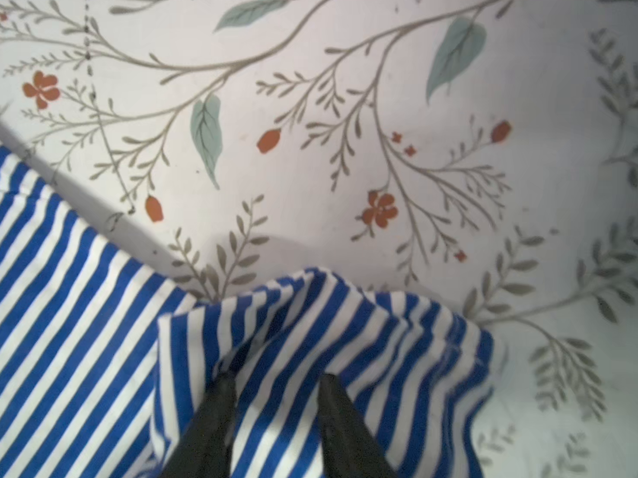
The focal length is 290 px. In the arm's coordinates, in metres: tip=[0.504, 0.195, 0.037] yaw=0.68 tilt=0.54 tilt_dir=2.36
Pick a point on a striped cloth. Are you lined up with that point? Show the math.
Striped cloth: at (45, 359)
Spot straight below the gripper: (275, 385)
Gap right in the image ≈ -0.083 m
Gap up in the image ≈ 0.007 m
Image right, in the arm's axes = (cos(yaw), sin(yaw)) = (cos(0.68), sin(0.68)) = (0.778, 0.629)
Image up, in the arm's axes = (-sin(yaw), cos(yaw)) = (-0.629, 0.778)
Move = gap right × image right + gap up × image up = -0.083 × (0.778, 0.629) + 0.007 × (-0.629, 0.778) = (-0.069, -0.047) m
New position = tip + move = (0.504, 0.195) + (-0.069, -0.047) = (0.435, 0.148) m
Length of the move = √((-0.069)² + (-0.047)²) = 0.083 m
Lined up (within 0.02 m)? 0.083 ≥ 0.02, so no
